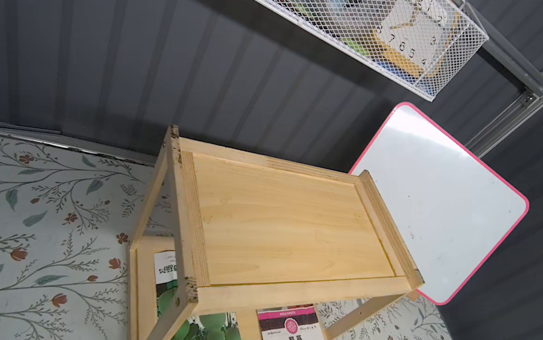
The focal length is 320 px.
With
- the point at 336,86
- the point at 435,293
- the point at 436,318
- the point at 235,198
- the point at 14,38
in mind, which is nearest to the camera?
the point at 235,198

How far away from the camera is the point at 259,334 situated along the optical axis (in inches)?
17.96

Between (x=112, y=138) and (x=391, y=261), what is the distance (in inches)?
20.04

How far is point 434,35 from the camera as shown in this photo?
45.8cm

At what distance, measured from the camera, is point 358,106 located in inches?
25.38

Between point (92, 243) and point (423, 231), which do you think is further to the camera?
point (423, 231)

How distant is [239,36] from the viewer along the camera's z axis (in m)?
0.503

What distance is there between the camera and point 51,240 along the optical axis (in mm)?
430

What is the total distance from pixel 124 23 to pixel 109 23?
19 mm

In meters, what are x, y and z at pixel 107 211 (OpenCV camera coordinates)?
(-0.246, 0.060, 0.493)

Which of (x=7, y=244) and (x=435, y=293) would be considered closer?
(x=7, y=244)

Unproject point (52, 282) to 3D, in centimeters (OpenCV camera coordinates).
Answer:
(-26.9, 13.2, 39.9)

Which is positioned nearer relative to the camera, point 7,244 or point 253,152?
point 7,244

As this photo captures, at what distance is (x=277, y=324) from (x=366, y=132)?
0.431m

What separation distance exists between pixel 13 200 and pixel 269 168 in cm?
34.4

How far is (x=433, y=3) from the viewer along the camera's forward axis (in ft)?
1.394

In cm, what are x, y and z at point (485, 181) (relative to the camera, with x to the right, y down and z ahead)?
(42.4, 2.2, 60.1)

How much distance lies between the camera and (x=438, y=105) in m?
0.685

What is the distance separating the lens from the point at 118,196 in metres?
0.517

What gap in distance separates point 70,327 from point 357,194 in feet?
1.319

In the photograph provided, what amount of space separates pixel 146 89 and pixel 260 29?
205 millimetres

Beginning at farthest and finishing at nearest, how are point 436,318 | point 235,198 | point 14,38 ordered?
point 436,318
point 14,38
point 235,198

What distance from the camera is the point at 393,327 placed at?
2.050 feet
